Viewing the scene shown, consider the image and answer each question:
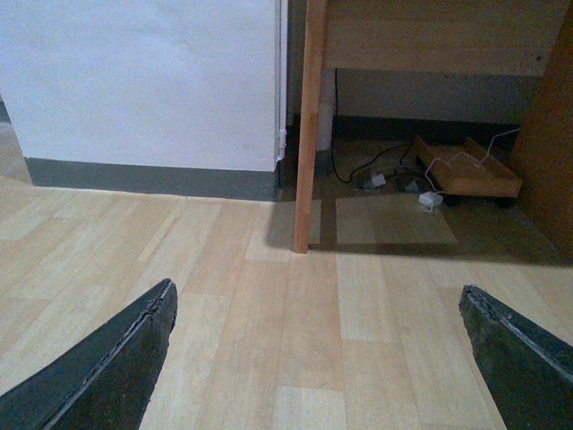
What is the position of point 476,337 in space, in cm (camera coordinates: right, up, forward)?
(4.9, -3.0, 9.2)

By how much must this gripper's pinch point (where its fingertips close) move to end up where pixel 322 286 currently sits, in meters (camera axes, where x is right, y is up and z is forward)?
(0.080, -0.138, 0.762)

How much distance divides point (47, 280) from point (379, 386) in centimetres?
78.6

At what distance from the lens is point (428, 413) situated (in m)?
0.591

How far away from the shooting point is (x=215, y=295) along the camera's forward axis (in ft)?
2.718

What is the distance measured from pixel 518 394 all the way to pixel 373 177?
1.368 metres

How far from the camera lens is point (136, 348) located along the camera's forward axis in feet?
0.256

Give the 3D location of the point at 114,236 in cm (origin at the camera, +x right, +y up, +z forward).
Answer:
(-49.0, -4.6, 101.5)

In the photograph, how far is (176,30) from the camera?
0.925 m

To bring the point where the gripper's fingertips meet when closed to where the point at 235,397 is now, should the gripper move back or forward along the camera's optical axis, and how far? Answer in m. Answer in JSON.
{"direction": "forward", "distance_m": 0.512}

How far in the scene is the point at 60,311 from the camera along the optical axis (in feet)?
2.517

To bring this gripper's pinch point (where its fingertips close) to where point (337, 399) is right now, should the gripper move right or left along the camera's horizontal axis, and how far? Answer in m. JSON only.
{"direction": "right", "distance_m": 0.079}

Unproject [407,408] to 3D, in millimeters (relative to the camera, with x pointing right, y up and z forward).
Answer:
(205, -318, 597)

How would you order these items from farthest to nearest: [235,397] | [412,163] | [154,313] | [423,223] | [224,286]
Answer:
[412,163] → [423,223] → [224,286] → [235,397] → [154,313]

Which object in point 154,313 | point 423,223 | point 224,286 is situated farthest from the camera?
point 423,223

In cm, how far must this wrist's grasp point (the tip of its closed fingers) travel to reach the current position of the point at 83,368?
5.9

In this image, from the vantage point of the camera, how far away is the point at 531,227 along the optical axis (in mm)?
1124

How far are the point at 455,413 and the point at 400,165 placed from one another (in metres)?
1.120

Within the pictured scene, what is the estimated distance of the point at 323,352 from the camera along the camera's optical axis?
0.696 meters

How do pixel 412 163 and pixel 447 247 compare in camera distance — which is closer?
pixel 447 247

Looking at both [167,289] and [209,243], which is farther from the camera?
[209,243]

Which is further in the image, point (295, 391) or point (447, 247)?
point (447, 247)

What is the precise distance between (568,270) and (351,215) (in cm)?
59.8

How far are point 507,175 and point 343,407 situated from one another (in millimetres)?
1097

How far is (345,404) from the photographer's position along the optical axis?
60.5 cm

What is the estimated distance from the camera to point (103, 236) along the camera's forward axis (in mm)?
1009

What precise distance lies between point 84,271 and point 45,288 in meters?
0.088
